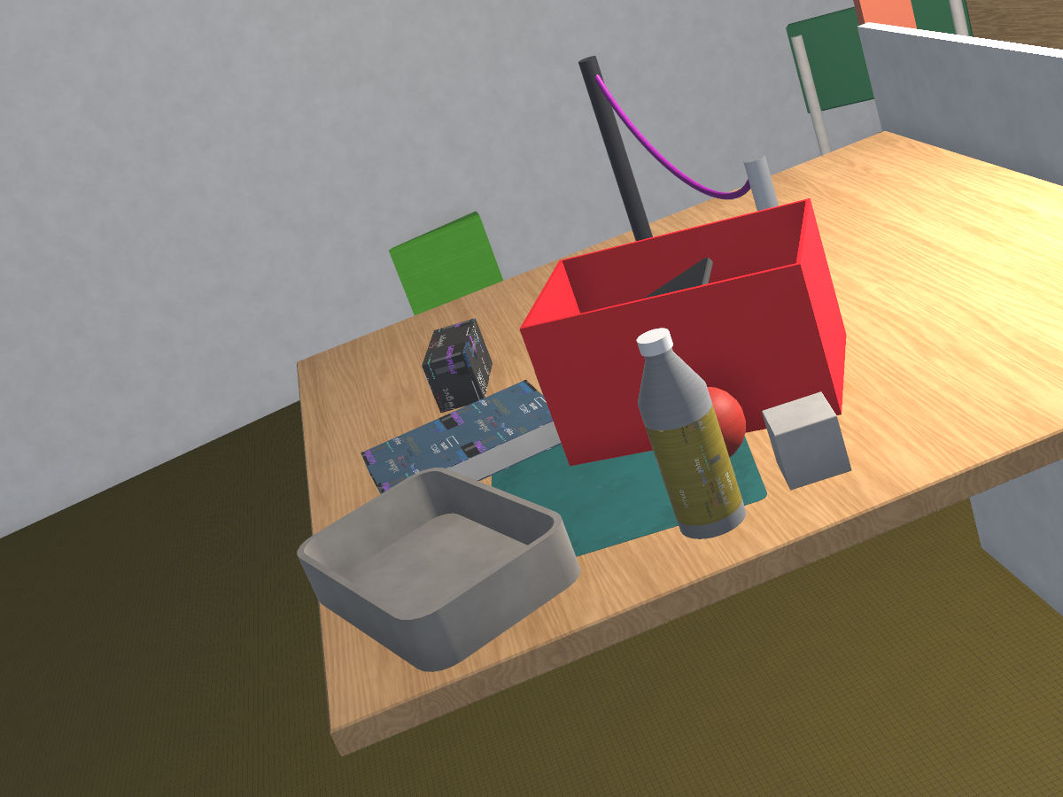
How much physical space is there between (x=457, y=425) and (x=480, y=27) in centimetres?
322.6

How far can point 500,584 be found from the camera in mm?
1191

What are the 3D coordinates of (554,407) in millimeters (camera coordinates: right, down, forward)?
(25, 10, 1434)

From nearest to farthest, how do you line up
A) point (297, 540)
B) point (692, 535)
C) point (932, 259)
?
point (692, 535) → point (932, 259) → point (297, 540)

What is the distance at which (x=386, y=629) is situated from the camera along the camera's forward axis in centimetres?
121.3

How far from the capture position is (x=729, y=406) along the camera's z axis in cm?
132.4

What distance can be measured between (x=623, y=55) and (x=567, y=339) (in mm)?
3569

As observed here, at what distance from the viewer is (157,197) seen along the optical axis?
4.304 meters

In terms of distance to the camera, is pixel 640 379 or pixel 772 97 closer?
pixel 640 379

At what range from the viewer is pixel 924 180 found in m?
1.923

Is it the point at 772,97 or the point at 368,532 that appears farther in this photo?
the point at 772,97

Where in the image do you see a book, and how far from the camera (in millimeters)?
[469, 439], 1542 millimeters

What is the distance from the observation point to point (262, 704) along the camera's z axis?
289.6 centimetres

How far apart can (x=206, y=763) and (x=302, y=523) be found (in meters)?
1.019

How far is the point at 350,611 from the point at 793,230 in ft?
2.113

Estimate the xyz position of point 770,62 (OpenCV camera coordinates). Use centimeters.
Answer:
(89.3, -125.8, 496.9)

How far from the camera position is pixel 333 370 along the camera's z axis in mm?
2043

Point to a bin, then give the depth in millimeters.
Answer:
(436, 560), 1364 millimeters

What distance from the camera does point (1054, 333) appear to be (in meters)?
1.365
